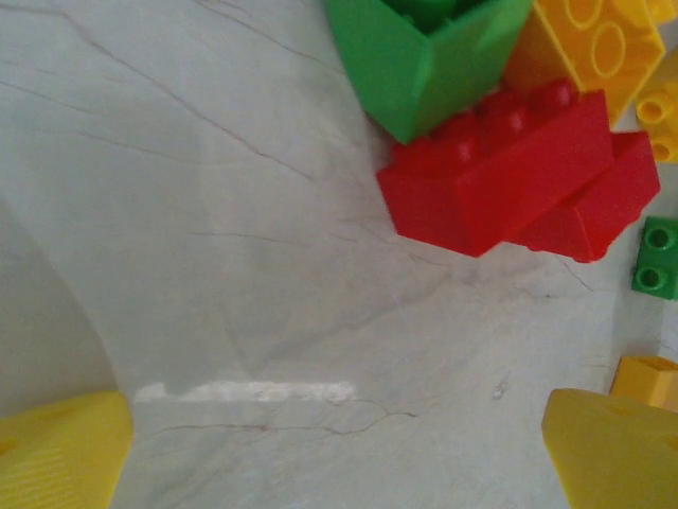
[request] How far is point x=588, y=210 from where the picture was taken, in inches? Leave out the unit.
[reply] 4.0
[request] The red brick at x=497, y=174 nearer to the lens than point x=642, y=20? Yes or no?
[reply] Yes.
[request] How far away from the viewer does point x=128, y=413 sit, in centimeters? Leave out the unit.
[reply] 9.3
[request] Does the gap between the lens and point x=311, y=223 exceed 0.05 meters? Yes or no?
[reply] Yes.
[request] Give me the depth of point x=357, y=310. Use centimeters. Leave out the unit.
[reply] 11.7
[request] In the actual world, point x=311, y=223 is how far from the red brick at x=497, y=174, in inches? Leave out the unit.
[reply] 1.8
